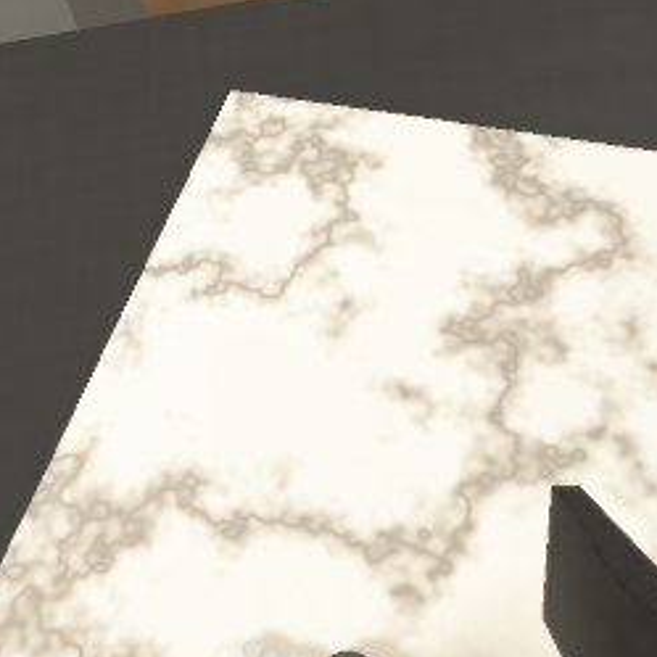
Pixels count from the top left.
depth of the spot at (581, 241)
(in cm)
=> ~28.1 cm
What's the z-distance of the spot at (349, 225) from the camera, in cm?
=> ~29.4 cm
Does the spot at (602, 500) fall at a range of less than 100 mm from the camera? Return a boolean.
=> false
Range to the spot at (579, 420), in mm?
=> ~253 mm
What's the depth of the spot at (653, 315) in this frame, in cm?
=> ~26.6 cm
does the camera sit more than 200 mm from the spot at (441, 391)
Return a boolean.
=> true
